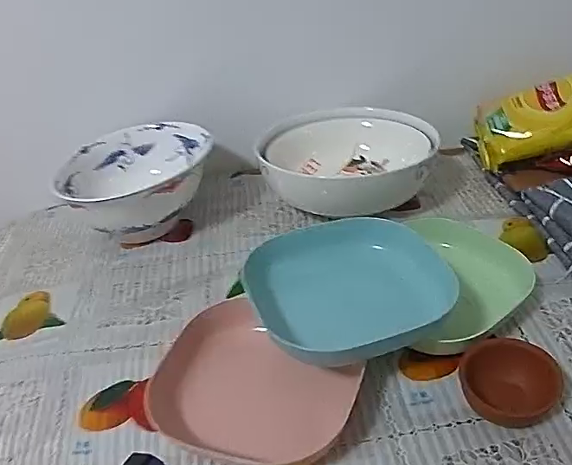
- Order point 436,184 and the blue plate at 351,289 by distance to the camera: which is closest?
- the blue plate at 351,289
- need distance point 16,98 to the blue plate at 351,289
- 502 millimetres
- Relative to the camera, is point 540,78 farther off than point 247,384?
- yes
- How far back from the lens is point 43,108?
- 618 millimetres
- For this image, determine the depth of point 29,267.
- 553 millimetres
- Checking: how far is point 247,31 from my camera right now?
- 606 millimetres
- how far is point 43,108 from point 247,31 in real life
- 269 millimetres
